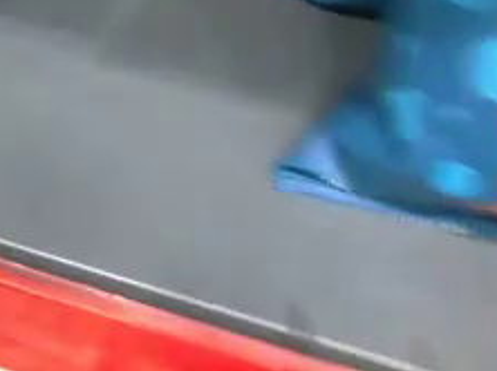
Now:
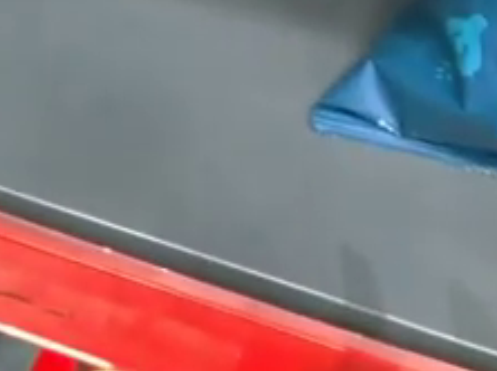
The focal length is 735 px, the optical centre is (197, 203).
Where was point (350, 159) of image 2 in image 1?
[307, 213]
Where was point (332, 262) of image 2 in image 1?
[295, 301]
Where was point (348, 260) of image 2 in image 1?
[309, 299]
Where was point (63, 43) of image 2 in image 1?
[49, 112]
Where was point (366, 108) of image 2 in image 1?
[320, 168]
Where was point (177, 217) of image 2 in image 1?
[158, 264]
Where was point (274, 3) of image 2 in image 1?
[235, 79]
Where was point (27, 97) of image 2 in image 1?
[19, 159]
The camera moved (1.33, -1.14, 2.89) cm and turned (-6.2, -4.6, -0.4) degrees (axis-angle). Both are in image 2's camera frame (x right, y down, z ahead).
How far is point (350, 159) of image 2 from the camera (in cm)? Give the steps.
Same point in image 1: (307, 213)
Lens distortion: small
Corrected for the turn = (307, 213) rotated by (6.2, 4.6, 0.4) degrees = (369, 134)
Parallax in y = 134 − 159 = -25 px
Pixels from centre = 134 − 203 = -69 px
Depth = (focal length × move down − pixels from centre × move ahead) / parallax = (735 × (-1.14) − (-69) × 2.89) / (-25) = (-837.9 − (-199.41)) / (-25) = -638.49 / (-25) = 25.5 cm
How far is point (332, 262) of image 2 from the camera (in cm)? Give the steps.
Same point in image 1: (295, 301)
Lens distortion: small
Corrected for the turn = (295, 301) rotated by (6.2, 4.6, 0.4) degrees = (354, 223)
Parallax in y = 223 − 262 = -39 px
Pixels from centre = 223 − 203 = 20 px
Depth = (focal length × move down − pixels from centre × move ahead) / parallax = (735 × (-1.14) − 20 × 2.89) / (-39) = (-837.9 − 57.8) / (-39) = -895.7 / (-39) = 23.0 cm
